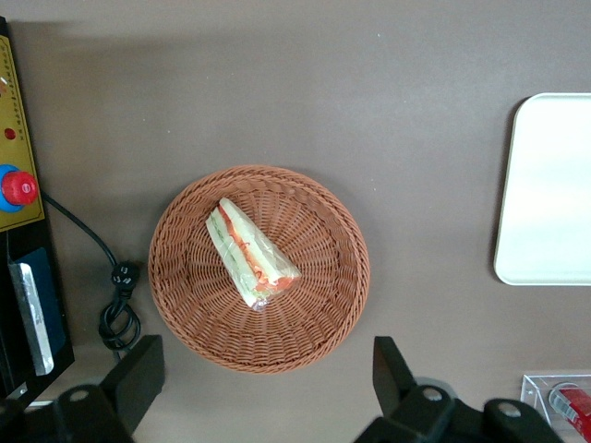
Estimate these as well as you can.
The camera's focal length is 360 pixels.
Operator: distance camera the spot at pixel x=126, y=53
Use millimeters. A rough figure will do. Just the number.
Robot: 461
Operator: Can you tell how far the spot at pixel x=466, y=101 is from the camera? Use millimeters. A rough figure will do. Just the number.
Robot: 470
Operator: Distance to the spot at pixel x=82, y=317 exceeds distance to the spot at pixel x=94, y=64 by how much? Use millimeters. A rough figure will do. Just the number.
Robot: 86
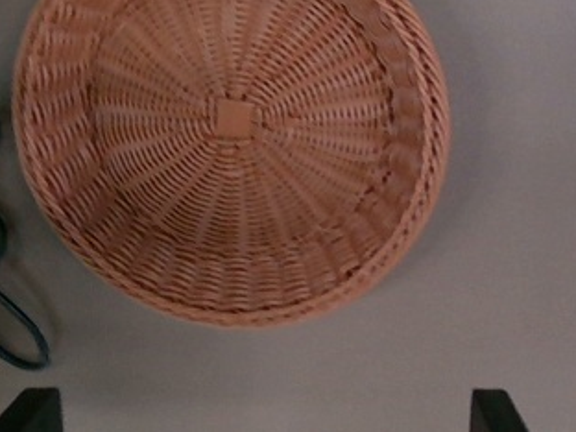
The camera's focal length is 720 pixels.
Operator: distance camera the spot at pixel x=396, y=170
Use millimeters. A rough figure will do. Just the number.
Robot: 501
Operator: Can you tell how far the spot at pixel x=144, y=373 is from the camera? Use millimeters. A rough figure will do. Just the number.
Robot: 623
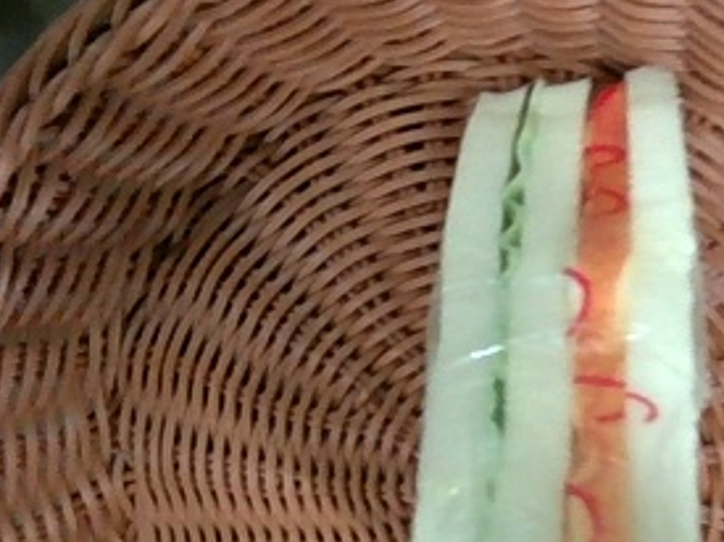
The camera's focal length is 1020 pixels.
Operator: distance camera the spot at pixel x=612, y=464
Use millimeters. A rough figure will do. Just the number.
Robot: 171
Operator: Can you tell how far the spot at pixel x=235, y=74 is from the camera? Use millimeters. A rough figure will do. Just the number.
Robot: 250
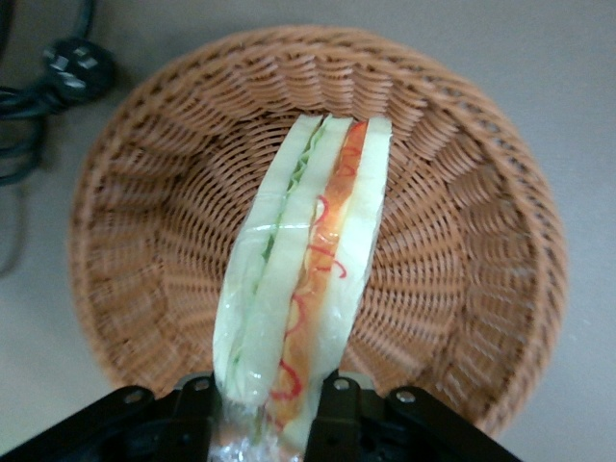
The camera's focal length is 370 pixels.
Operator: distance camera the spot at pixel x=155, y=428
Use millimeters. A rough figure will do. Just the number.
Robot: 103
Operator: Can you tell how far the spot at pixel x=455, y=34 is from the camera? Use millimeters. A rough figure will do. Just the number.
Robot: 221
